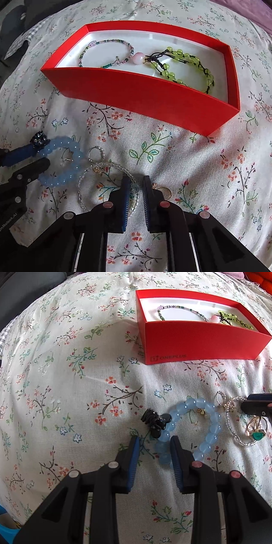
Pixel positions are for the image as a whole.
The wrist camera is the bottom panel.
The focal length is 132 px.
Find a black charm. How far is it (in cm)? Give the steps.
Pixel: (153, 422)
Edge pixels: (143, 413), (165, 428)
Span in pixels = √((165 − 143)² + (428 − 413)²) = 27 px
Physical span ≈ 2.3 cm
Depth = focal length × physical span / span in pixels = 132 × 2.3 / 27 = 11.2 cm
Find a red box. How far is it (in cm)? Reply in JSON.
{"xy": [202, 343], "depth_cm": 12.2}
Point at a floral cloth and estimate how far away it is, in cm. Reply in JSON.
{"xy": [73, 378], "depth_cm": 13.3}
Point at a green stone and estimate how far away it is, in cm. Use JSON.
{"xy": [257, 433], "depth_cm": 11.3}
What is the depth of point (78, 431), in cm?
11.4
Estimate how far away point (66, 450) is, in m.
0.11
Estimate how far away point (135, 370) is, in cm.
13.6
